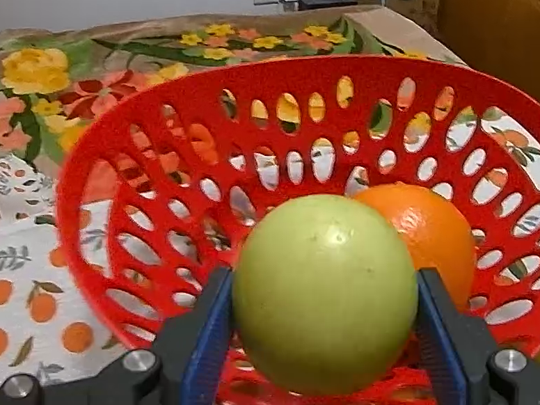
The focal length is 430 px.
how wide would u say the round pale green fruit at pixel (324, 275) is
a. 45 millimeters
b. 66 millimeters
Answer: a
Which of the perforated red plastic basket and the round pale green fruit at pixel (324, 275) is the camera farther from?
a. the round pale green fruit
b. the perforated red plastic basket
Answer: b
